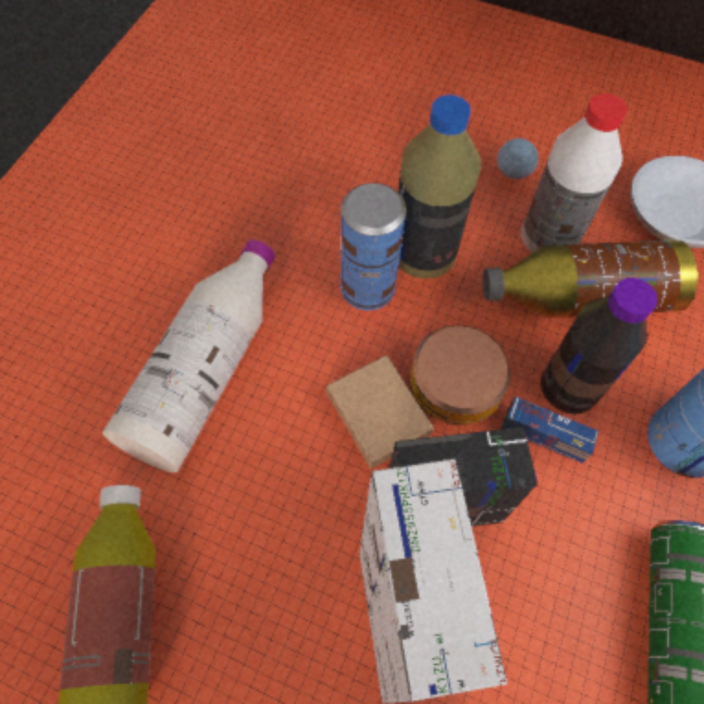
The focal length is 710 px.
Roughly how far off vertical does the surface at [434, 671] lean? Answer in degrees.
90°
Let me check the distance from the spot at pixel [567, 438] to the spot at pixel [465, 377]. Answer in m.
0.096m
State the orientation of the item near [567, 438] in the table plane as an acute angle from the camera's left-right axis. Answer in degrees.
25°
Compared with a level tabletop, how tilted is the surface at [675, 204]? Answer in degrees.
0°
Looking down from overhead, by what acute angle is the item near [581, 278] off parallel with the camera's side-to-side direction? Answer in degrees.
4°
